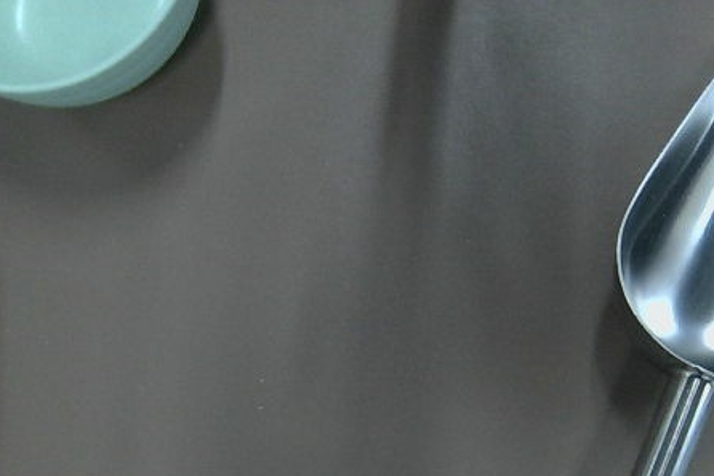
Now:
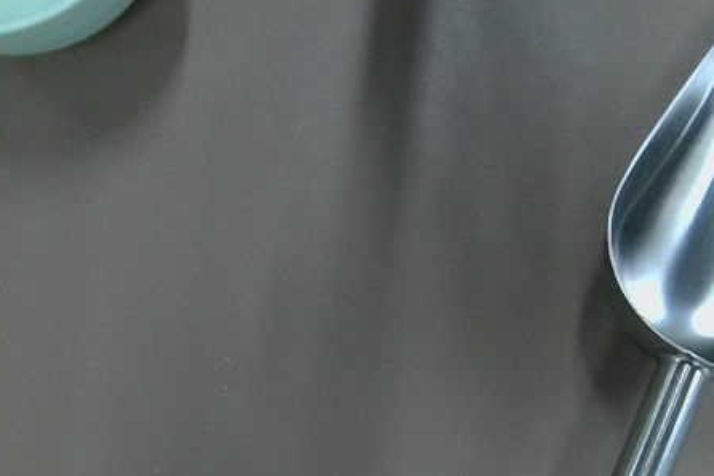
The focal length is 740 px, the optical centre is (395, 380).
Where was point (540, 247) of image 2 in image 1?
[556, 269]
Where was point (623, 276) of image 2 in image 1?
[634, 296]
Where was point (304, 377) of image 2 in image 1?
[334, 396]
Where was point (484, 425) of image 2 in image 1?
[505, 440]
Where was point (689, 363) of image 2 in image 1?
[698, 377]
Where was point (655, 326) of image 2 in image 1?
[665, 342]
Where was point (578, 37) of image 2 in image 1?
[588, 70]
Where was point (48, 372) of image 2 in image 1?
[98, 396]
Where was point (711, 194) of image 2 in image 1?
out of view
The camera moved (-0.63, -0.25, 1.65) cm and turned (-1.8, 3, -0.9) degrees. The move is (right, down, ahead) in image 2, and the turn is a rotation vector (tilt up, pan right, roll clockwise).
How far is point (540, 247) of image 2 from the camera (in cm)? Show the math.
In image 1: (556, 269)
Lens distortion: small
Without the rotation = (556, 269) rotated by (1.8, -3, 0.9) degrees = (518, 249)
Disparity in x = 518 − 540 = -22 px
Pixels from centre = 518 − 395 = 123 px
Depth = (focal length × move right − pixels from centre × move ahead) ÷ disparity = (740 × (-0.63) − 123 × 1.65) ÷ (-22) = (-466.2 − 202.95) ÷ (-22) = -669.15 ÷ (-22) = 30.4 cm
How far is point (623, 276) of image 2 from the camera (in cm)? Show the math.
In image 1: (634, 296)
Lens distortion: small
Without the rotation = (634, 296) rotated by (1.8, -3, 0.9) degrees = (594, 277)
Disparity in x = 594 − 623 = -29 px
Pixels from centre = 594 − 395 = 199 px
Depth = (focal length × move right − pixels from centre × move ahead) ÷ disparity = (740 × (-0.63) − 199 × 1.65) ÷ (-29) = (-466.2 − 328.35) ÷ (-29) = -794.55 ÷ (-29) = 27.4 cm
